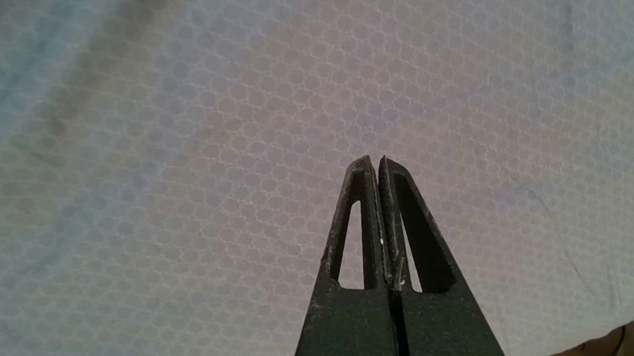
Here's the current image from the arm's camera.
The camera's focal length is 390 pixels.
### Distance, the surface at [358, 70] to the surface at [551, 255]?
Around 0.159 metres.

### whats closer to the camera the surface at [306, 112] or the surface at [454, 241]
The surface at [306, 112].

### Give me the depth of the surface at [551, 255].
Around 0.218 metres.

